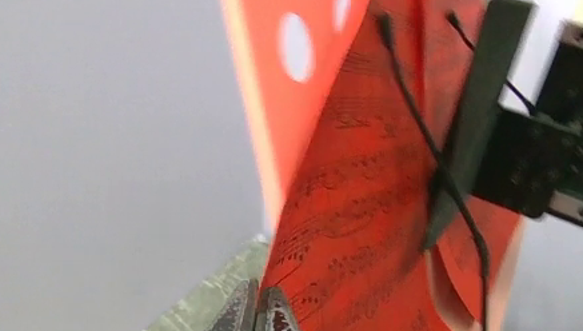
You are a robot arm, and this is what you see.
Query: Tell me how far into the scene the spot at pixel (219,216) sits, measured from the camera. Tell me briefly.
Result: Around 106.9 cm.
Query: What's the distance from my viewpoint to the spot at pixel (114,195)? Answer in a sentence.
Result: Its depth is about 82.0 cm.
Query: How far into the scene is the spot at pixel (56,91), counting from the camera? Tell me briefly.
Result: Estimated at 69.7 cm.
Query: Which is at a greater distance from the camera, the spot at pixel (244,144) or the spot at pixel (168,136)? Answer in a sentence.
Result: My answer is the spot at pixel (244,144).
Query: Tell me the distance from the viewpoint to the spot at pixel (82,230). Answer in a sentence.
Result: It's 78.1 cm away.
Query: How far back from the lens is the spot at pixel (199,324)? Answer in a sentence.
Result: The camera is 96.0 cm from the spot at pixel (199,324).
